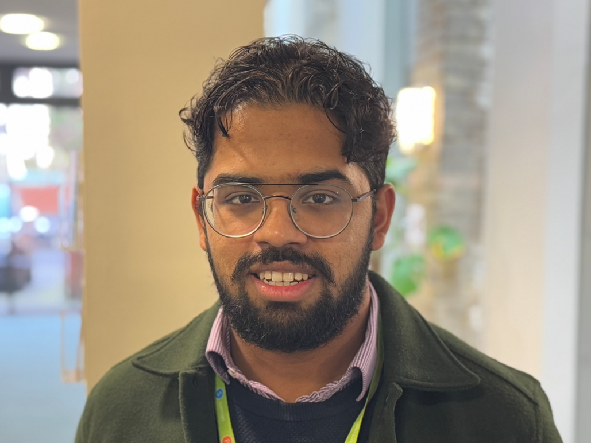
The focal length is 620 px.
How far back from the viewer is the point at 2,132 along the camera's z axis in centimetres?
564

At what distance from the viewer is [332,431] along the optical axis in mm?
1015

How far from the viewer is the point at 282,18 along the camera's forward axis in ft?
17.9

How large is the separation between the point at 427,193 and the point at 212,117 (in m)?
3.21

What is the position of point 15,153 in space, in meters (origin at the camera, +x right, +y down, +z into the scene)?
(-2.55, -0.62, 5.66)

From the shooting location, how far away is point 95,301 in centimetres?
154

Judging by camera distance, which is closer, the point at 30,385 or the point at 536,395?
the point at 536,395

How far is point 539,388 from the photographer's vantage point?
3.59ft

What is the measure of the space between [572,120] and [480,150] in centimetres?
125

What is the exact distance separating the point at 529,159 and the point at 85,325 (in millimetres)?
2301

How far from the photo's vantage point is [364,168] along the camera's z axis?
1.07 meters

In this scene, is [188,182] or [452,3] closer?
[188,182]

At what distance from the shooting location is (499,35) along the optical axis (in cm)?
333

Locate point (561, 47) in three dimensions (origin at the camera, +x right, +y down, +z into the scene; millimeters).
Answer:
(1209, -788, 2824)

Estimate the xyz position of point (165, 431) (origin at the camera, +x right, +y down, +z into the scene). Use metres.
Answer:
(-0.22, 0.36, 1.07)

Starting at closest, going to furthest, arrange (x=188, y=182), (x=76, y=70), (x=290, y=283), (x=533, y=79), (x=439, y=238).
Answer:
1. (x=290, y=283)
2. (x=188, y=182)
3. (x=533, y=79)
4. (x=439, y=238)
5. (x=76, y=70)

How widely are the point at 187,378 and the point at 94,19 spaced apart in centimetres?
90

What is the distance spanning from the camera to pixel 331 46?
1.13 metres

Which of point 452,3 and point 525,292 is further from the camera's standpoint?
point 452,3

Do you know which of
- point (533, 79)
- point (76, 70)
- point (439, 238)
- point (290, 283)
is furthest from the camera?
point (76, 70)

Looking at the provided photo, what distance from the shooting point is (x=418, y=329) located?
1107 millimetres

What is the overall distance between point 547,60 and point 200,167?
2300 millimetres

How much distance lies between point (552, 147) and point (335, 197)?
7.14ft
